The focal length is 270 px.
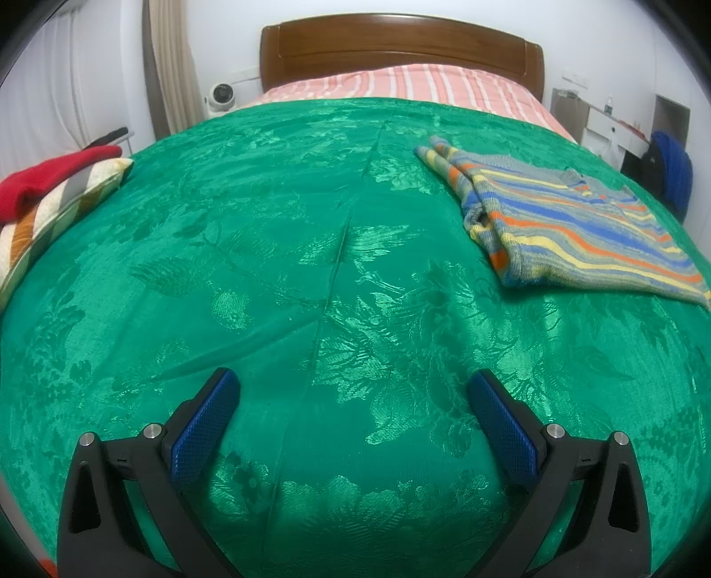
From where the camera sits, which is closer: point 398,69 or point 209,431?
point 209,431

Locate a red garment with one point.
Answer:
[49,178]

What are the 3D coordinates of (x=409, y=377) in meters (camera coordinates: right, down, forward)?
(0.020, 0.029, 0.092)

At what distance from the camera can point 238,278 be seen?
0.428 feet

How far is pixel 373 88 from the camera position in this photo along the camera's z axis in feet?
3.570

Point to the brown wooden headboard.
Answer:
[400,45]

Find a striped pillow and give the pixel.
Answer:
(57, 210)

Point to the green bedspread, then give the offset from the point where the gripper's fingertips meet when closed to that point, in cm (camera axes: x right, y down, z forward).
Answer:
[267, 275], offset (-4.1, -4.4, 0.0)

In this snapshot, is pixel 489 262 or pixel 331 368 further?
pixel 489 262

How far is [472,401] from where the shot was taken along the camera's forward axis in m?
0.083

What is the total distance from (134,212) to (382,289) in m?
0.265

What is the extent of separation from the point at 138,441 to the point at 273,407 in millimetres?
48

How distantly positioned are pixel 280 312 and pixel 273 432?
5.1cm

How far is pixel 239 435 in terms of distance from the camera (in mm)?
78

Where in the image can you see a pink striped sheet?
[400, 85]

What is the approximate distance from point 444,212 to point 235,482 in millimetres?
185

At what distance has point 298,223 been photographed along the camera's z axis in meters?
0.165

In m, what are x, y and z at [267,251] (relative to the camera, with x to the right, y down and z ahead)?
(-0.046, -0.023, 0.145)

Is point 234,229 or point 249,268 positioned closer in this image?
point 249,268

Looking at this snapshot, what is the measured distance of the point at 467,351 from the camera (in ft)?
0.323

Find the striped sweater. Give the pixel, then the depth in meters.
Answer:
(573,222), 0.154 meters

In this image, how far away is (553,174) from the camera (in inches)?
11.31

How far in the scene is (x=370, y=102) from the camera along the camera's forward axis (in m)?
0.646
